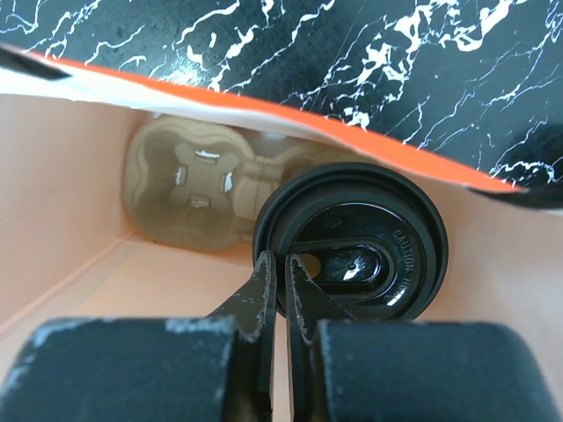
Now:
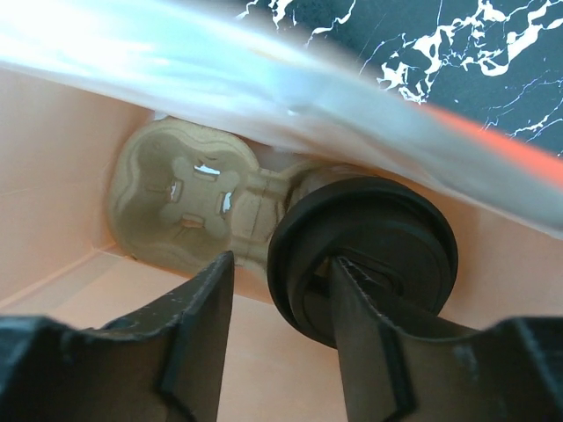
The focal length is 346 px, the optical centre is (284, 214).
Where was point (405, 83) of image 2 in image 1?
[388, 63]
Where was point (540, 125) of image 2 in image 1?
[513, 94]
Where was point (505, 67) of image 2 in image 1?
[479, 41]
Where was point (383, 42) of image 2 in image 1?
[366, 25]
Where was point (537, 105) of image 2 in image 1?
[509, 76]
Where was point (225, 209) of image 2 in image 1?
[227, 189]
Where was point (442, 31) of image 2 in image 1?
[420, 11]
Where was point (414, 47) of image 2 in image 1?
[395, 28]
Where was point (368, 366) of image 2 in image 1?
on the gripper
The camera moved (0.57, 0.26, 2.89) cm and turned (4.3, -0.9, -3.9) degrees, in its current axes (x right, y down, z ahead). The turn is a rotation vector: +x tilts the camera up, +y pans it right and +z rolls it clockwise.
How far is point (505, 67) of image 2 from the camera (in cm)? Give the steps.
Match in image 1: (479, 41)
Lens distortion: small
Without the rotation = (479, 41) rotated by (-4.3, 0.9, 3.9) degrees = (490, 84)
Parallax in y = 84 − 67 = 17 px
Pixels from centre = 84 − 214 = -130 px
Depth = (focal length × move down − pixels from centre × move ahead) / parallax = (346 × 0.26 − (-130) × 2.89) / 17 = (89.96 − (-375.7)) / 17 = 465.66 / 17 = 27.4 cm
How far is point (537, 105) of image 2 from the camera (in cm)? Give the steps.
Match in image 1: (509, 76)
Lens distortion: small
Without the rotation = (509, 76) rotated by (-4.3, 0.9, 3.9) degrees = (519, 119)
Parallax in x = 519 − 537 = -18 px
Pixels from centre = 519 − 284 = 235 px
Depth = (focal length × move right − pixels from centre × move ahead) / parallax = (346 × 0.57 − 235 × 2.89) / (-18) = (197.22 − 679.15) / (-18) = -481.93 / (-18) = 26.8 cm
